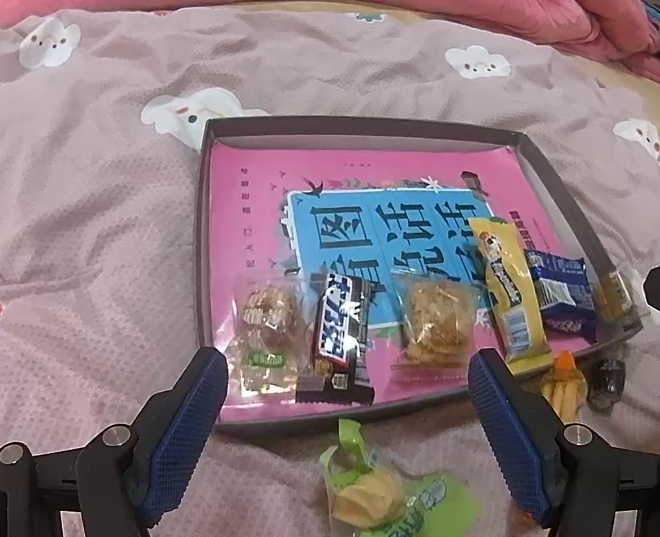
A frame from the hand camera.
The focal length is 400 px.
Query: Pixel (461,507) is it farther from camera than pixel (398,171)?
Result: No.
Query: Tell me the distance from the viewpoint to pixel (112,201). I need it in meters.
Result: About 0.258 metres.
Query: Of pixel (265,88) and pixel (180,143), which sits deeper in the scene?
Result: Pixel (265,88).
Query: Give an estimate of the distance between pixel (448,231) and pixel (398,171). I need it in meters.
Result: About 0.070 metres.
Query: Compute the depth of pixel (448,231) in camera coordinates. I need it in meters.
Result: About 0.297 metres.
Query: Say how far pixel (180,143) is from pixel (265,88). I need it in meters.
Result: About 0.119 metres.
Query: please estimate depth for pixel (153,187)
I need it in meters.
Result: About 0.267 metres.
